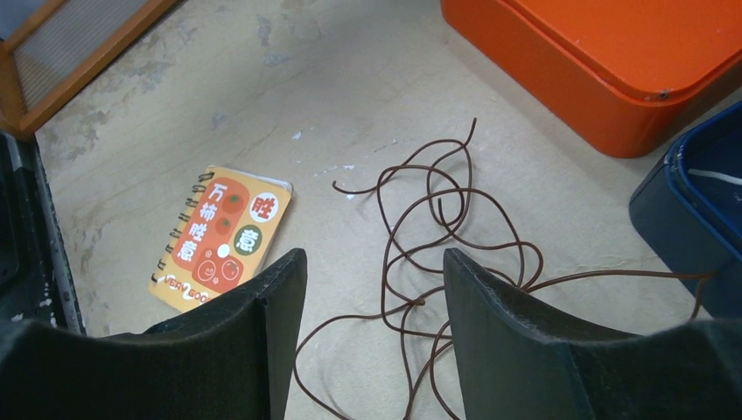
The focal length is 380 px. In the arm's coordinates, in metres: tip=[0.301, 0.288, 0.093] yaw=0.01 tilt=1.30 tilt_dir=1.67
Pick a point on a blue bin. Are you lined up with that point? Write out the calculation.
Blue bin: at (686, 197)
Spot straight below the gripper: (419, 293)
Error right in the picture ≈ 0.120 m
Error up in the picture ≈ 0.021 m
Picture right, in the arm's axes = (cos(yaw), sin(yaw)) = (cos(0.01), sin(0.01)) = (1.000, 0.010)
Picture up, in the arm's axes = (-sin(yaw), cos(yaw)) = (-0.010, 1.000)
Move = error right * picture right + error up * picture up = 0.120 * (1.000, 0.010) + 0.021 * (-0.010, 1.000) = (0.120, 0.022) m
New position = tip + move = (0.301, 0.288) + (0.120, 0.022) = (0.421, 0.310) m
Distance to move = sqrt(0.120^2 + 0.022^2) = 0.122 m
Lined up (within 0.02 m)? 0.122 >= 0.02, so no
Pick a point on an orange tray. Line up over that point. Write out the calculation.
Orange tray: at (626, 63)
Spot straight below the gripper: (419, 293)
Error right in the picture ≈ 0.134 m
Error up in the picture ≈ 0.129 m
Picture right, in the arm's axes = (cos(yaw), sin(yaw)) = (cos(0.01), sin(0.01)) = (1.000, 0.010)
Picture up, in the arm's axes = (-sin(yaw), cos(yaw)) = (-0.010, 1.000)
Move = error right * picture right + error up * picture up = 0.134 * (1.000, 0.010) + 0.129 * (-0.010, 1.000) = (0.133, 0.130) m
New position = tip + move = (0.301, 0.288) + (0.133, 0.130) = (0.434, 0.418) m
Distance to move = sqrt(0.133^2 + 0.130^2) = 0.186 m
Already lined up (within 0.02 m)? 0.186 >= 0.02, so no
